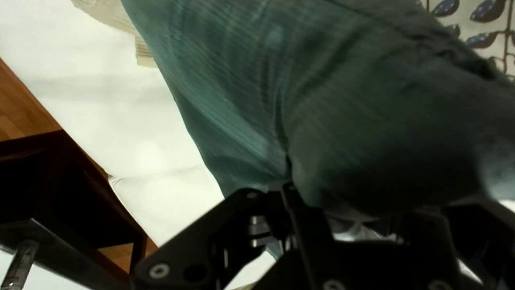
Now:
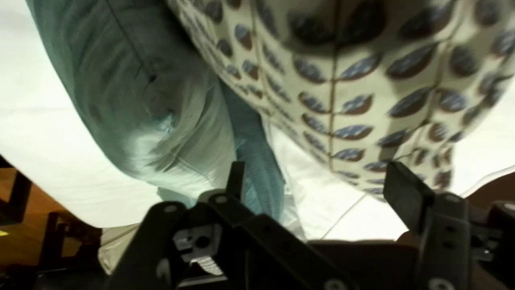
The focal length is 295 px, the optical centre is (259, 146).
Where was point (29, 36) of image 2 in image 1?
[172, 107]
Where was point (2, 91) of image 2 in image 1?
[146, 159]
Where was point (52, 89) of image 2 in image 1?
[183, 151]
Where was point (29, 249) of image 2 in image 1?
out of view
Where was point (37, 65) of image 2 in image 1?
[174, 131]
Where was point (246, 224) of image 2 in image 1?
on the gripper
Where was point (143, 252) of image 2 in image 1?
on the gripper
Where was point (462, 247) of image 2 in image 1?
on the gripper
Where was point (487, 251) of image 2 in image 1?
on the gripper
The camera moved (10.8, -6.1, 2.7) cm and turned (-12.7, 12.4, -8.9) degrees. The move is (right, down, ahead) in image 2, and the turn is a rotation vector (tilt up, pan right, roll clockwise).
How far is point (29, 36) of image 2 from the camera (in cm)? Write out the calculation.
In image 1: (172, 107)
Lens distortion: small
Without the rotation = (172, 107) rotated by (12.7, -12.4, 8.9) degrees = (102, 9)
Disparity in x = 102 - 29 = 73 px
Pixels from centre = 102 - 259 = -157 px
Depth = (focal length · move right - pixels from centre · move ahead) / disparity = (295 · 10.8 - (-157) · 2.7) / 73 = (3186 - (-423.9)) / 73 = 3609.9 / 73 = 49.5 cm
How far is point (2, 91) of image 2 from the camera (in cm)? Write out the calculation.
In image 1: (146, 159)
Lens distortion: small
Without the rotation = (146, 159) rotated by (12.7, -12.4, 8.9) degrees = (66, 65)
Disparity in x = 66 - 2 = 64 px
Pixels from centre = 66 - 259 = -193 px
Depth = (focal length · move right - pixels from centre · move ahead) / disparity = (295 · 10.8 - (-193) · 2.7) / 64 = (3186 - (-521.1)) / 64 = 3707.1 / 64 = 57.9 cm
